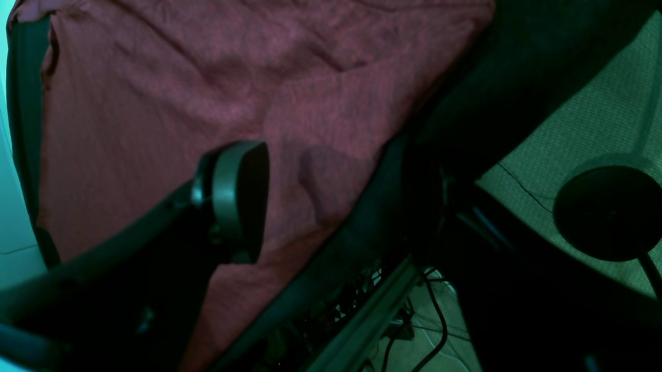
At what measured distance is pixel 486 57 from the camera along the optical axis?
0.337 feet

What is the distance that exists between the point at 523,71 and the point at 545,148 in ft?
2.069

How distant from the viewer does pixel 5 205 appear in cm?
59.8

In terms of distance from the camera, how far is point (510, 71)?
102 millimetres

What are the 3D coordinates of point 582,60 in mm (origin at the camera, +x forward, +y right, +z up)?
(94, 84, 42)

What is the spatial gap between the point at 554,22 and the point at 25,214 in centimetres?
92.7

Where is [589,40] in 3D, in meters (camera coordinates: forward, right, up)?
(0.091, 0.084, 0.048)

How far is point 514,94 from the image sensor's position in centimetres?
10.4

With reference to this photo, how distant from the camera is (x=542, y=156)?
604 millimetres

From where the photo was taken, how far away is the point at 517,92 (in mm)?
103

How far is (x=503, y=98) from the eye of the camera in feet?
0.336

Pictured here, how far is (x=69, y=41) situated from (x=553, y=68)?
43.5 centimetres

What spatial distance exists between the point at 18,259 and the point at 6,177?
0.177 m

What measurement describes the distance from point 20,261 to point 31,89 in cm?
44.4

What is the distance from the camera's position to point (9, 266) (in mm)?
591

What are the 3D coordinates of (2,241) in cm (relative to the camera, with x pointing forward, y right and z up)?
(59.2, -70.5, -11.7)

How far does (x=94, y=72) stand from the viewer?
0.261 meters
